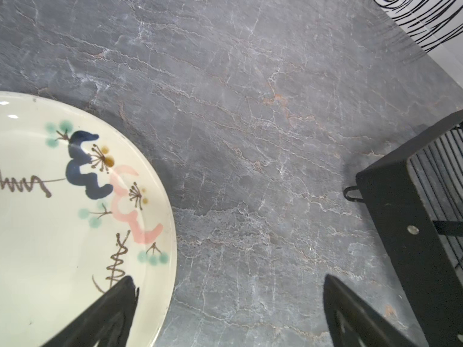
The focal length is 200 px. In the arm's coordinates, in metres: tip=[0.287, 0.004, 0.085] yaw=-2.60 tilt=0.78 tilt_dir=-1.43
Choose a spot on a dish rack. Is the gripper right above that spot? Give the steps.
Dish rack: pixel (439, 191)
Going straight down, the gripper lands at: (195, 256)
Error right in the image ≈ 0.353 m
Error up in the image ≈ 0.065 m
Image right, in the arm's axes = (cos(yaw), sin(yaw)) = (cos(-2.60), sin(-2.60)) = (-0.857, -0.516)
Image up, in the arm's axes = (-sin(yaw), cos(yaw)) = (0.516, -0.857)
Move = error right * image right + error up * image up = 0.353 * (-0.857, -0.516) + 0.065 * (0.516, -0.857) = (-0.269, -0.238) m
New position = tip + move = (0.287, 0.004) + (-0.269, -0.238) = (0.018, -0.234) m
Distance to move = sqrt((-0.269)^2 + (-0.238)^2) = 0.359 m
Lined up (within 0.02 m)? 0.359 >= 0.02, so no
